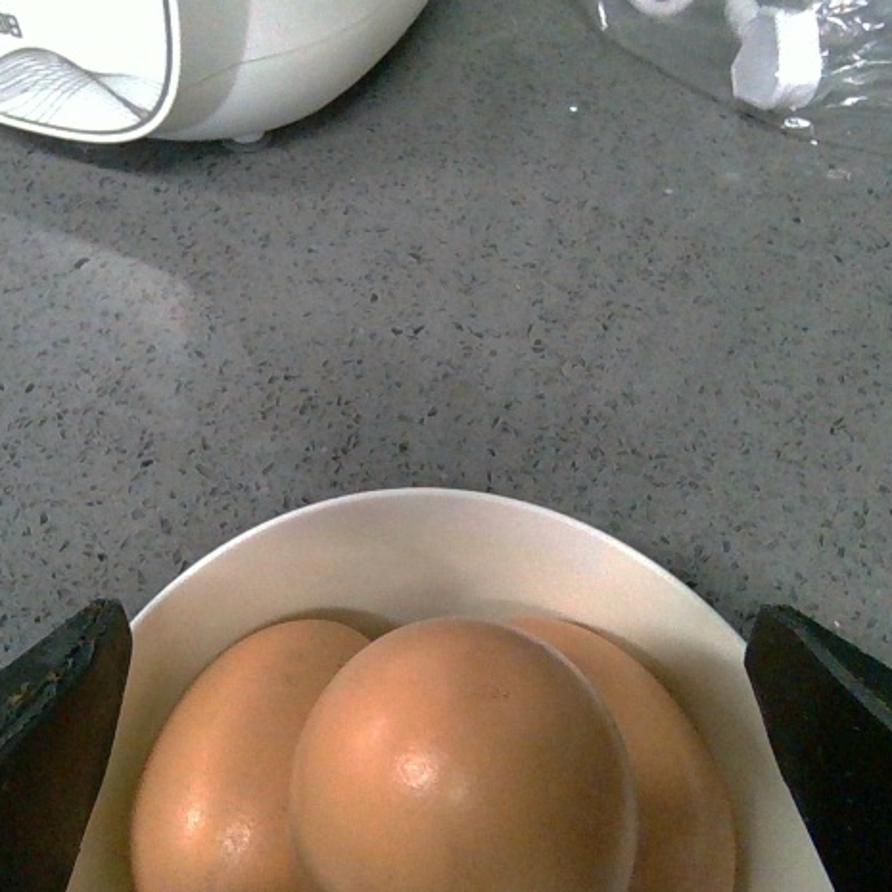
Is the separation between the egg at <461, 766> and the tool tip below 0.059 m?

yep

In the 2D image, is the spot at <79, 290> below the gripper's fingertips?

nope

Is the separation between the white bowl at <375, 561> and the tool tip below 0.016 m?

nope

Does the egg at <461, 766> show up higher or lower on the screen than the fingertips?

lower

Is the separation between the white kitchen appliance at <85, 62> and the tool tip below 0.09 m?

nope

